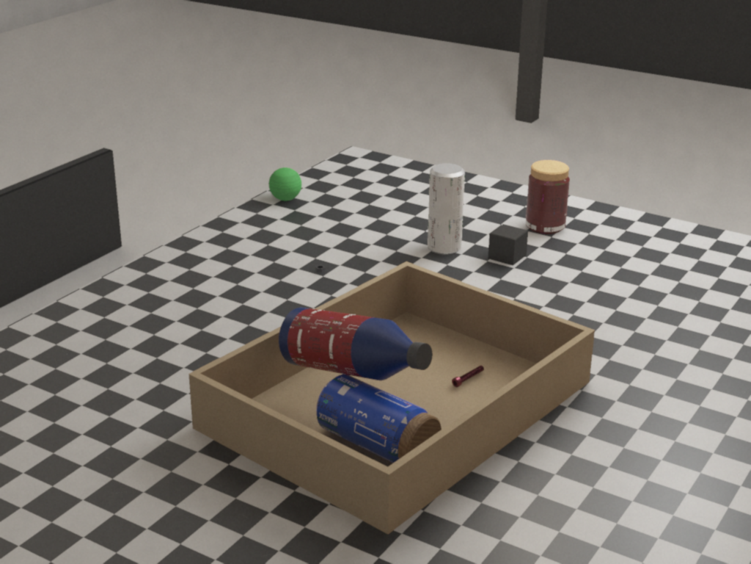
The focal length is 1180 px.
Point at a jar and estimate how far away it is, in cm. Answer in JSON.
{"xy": [373, 418], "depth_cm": 130.4}
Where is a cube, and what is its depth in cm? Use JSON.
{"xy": [507, 244], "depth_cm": 178.7}
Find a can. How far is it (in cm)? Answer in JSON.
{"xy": [446, 208], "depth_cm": 179.1}
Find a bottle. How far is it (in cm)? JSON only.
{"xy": [349, 344], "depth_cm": 132.5}
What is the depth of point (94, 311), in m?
1.654
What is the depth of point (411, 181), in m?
2.108
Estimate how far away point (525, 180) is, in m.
3.803
